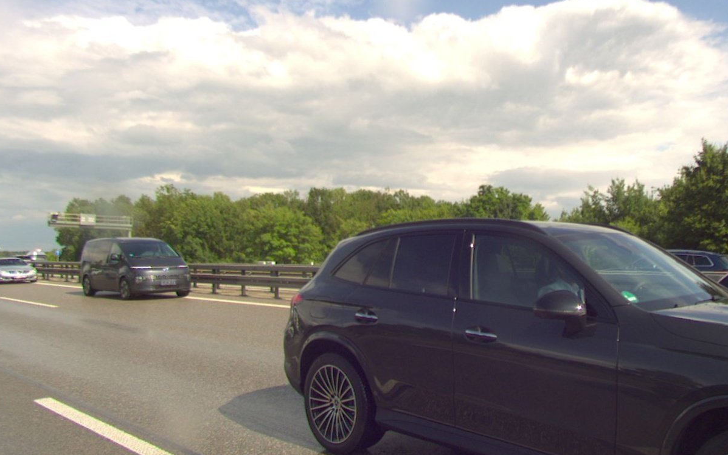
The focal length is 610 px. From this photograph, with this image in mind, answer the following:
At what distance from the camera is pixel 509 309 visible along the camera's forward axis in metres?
4.41

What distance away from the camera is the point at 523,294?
14.7 ft

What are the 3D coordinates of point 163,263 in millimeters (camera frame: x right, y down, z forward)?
(-6394, 1170, 20676)

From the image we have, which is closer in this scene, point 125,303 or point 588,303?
point 588,303

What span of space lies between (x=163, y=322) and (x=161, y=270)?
7093 millimetres

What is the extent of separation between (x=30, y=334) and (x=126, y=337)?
248 cm

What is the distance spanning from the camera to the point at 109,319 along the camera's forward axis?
14560 millimetres

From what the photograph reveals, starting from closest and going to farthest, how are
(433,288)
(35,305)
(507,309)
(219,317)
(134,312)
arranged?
1. (433,288)
2. (507,309)
3. (219,317)
4. (134,312)
5. (35,305)

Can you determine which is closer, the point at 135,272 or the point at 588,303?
the point at 588,303

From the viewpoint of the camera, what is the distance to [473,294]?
422 cm

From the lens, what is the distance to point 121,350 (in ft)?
31.9

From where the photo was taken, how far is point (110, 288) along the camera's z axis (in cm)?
2064

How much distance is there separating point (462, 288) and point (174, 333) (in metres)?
8.45

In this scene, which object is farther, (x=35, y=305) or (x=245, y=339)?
(x=35, y=305)

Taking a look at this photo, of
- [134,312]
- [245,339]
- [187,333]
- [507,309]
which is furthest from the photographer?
[134,312]

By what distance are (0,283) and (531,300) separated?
3416 cm

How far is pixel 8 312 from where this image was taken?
56.8 ft

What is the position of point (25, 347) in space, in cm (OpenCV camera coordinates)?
(-526, 185, 1029)

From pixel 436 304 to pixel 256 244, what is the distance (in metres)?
74.4

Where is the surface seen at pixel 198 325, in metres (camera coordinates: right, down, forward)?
(-3.33, 1.96, 12.95)

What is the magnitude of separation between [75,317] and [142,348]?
6720 mm

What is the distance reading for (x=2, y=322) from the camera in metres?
14.3

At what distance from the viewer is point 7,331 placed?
1266cm
